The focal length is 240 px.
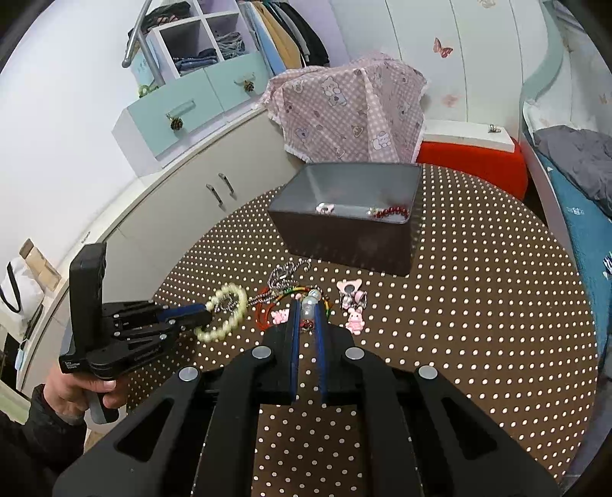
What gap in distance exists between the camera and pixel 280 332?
0.088 m

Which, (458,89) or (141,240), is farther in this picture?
(458,89)

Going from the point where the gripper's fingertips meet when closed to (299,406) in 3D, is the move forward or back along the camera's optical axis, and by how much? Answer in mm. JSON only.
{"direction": "forward", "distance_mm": 26}

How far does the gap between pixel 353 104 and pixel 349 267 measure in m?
0.792

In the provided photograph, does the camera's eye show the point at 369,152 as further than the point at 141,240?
Yes

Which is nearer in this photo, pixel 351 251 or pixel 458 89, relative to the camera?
pixel 351 251

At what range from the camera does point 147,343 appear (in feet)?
0.534

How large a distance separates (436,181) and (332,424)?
31.0cm

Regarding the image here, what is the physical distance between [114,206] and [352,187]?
93.7 centimetres

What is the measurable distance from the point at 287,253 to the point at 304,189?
81 millimetres

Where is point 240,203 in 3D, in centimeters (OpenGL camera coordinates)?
(-26.1, 18.8, -92.5)

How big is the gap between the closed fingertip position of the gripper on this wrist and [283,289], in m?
0.117

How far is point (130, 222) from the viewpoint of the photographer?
1.893 feet

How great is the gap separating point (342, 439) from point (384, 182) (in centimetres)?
24.9

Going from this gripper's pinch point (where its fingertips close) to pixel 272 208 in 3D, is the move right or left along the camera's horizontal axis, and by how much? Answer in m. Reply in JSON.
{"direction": "left", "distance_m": 0.035}

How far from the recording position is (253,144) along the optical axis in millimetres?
905

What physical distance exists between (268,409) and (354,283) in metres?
0.137

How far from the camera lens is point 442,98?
1051 mm

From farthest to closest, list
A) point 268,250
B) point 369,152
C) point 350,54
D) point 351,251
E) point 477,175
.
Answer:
point 350,54, point 477,175, point 369,152, point 268,250, point 351,251

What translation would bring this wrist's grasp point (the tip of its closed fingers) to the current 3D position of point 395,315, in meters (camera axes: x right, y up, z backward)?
(0.075, -0.020, -0.056)

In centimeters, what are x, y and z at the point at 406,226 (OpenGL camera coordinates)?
(7.7, 1.7, -16.8)

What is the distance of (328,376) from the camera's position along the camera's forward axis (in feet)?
0.209

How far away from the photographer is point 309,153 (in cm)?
106.7

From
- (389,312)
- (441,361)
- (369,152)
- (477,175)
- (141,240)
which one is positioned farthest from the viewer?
(477,175)

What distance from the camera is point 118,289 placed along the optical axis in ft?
1.852

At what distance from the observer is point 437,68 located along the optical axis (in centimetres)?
92.3

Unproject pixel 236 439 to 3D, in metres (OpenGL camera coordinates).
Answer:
(-0.015, -0.041, -0.037)
